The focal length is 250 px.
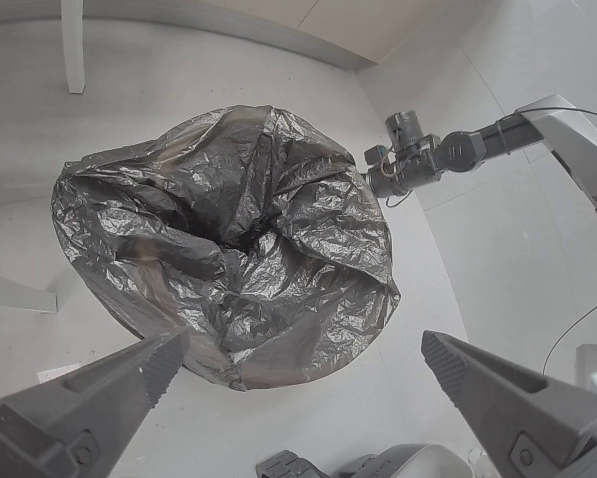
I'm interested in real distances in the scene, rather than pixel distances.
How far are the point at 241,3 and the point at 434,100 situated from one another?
0.67m

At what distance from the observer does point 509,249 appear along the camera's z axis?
2.106 feet

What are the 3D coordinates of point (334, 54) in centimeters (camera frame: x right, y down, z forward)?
(13.2, -66.1, 75.2)

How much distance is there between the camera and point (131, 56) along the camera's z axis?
386mm

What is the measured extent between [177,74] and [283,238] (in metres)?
0.47

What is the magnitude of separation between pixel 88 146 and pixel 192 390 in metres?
0.41

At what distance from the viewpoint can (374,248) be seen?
249mm

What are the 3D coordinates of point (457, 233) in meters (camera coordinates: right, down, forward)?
(0.539, -0.007, 0.766)

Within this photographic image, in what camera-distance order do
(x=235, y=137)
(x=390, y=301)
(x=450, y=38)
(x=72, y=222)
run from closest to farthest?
(x=72, y=222) → (x=235, y=137) → (x=390, y=301) → (x=450, y=38)

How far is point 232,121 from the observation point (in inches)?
7.36

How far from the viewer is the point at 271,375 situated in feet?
0.50

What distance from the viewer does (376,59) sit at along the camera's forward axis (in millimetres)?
775

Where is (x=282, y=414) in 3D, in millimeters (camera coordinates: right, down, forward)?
(-28, 301, 385)

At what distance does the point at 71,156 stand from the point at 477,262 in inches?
42.18

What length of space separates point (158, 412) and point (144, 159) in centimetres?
34.8

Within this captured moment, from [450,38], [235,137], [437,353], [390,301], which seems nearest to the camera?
[437,353]

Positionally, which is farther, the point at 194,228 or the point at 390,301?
the point at 390,301

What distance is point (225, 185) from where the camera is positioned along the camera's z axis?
185mm

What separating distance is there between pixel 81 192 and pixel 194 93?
1.524ft

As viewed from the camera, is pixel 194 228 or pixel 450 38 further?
pixel 450 38

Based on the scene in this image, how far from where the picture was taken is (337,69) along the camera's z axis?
0.84m

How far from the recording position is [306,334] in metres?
0.18

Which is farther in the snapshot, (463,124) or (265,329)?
(463,124)
